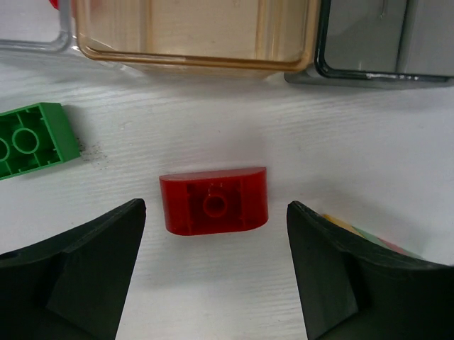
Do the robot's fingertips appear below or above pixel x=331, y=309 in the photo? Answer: above
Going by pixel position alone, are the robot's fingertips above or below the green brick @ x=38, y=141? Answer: below
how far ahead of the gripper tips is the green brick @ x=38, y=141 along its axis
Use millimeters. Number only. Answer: 18
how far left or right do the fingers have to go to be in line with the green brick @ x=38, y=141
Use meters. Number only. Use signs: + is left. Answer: 0.087
